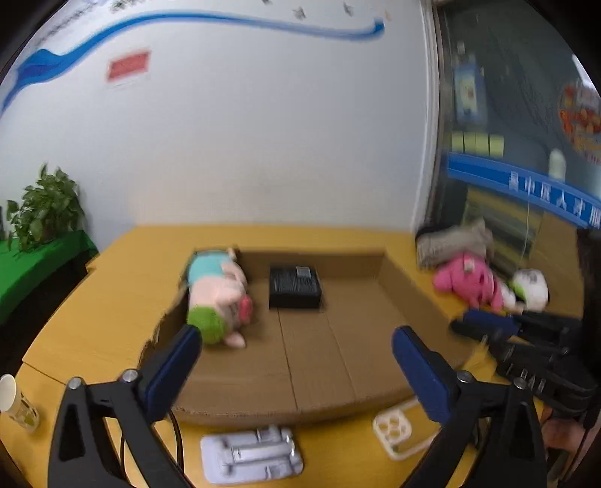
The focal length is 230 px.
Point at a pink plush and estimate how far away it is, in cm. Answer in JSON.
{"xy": [469, 282], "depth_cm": 47.1}
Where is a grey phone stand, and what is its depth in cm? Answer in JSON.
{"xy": [251, 454], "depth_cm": 17.4}
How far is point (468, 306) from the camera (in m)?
0.489
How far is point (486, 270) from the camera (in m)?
0.458
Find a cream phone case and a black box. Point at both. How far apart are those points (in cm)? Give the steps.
Cream phone case: at (397, 431), depth ~ 21.7 cm
Black box: at (295, 287), depth ~ 43.4 cm
Gap in the image plane ~ 21.8 cm
Depth gap = 43.4 - 21.7 = 21.7 cm
Distance = sqrt(gap in the image plane**2 + depth gap**2) = sqrt(21.8**2 + 21.7**2) = 30.8 cm
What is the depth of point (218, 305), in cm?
31.0
